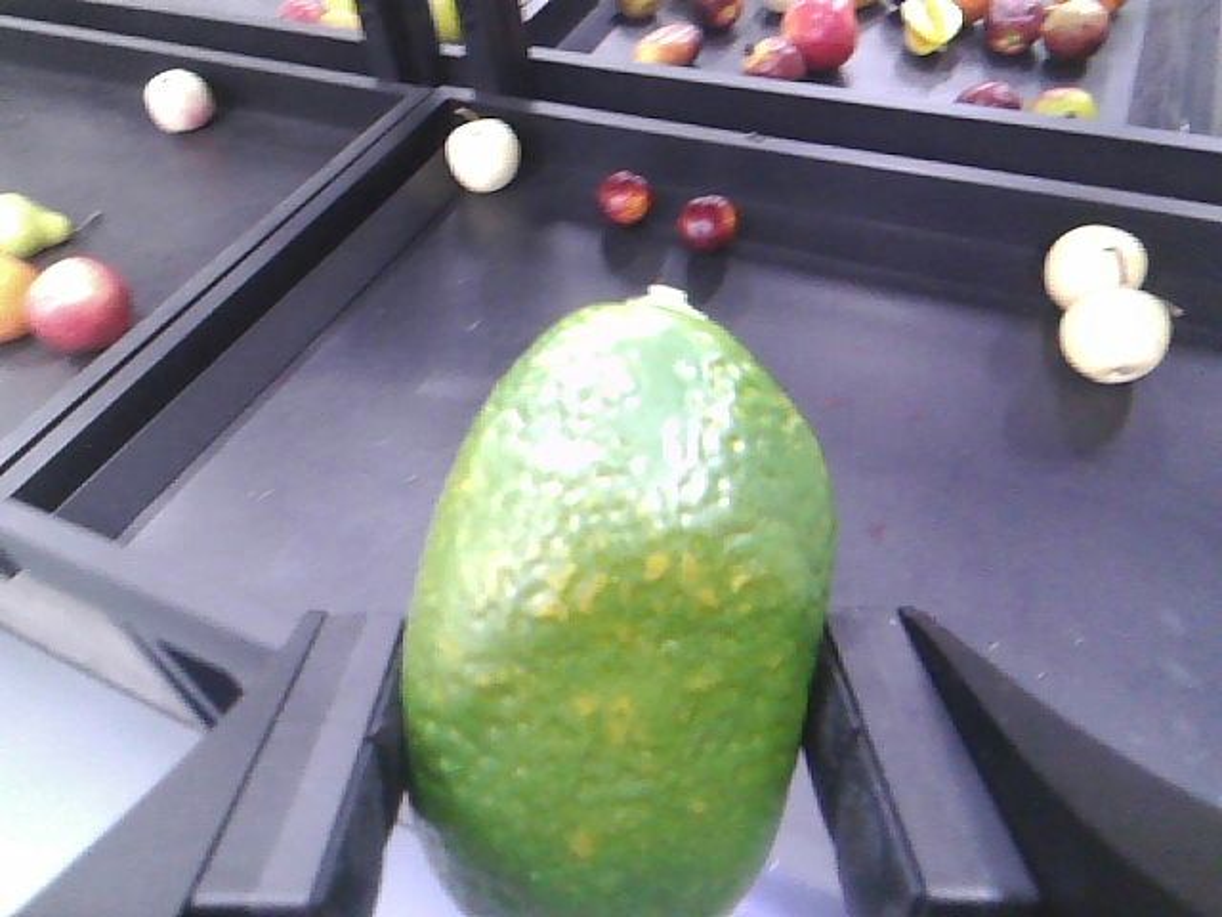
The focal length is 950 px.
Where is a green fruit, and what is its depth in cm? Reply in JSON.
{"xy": [621, 600], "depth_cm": 11.1}
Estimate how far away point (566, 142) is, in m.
1.148
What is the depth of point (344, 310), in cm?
102.1
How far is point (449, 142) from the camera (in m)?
1.125
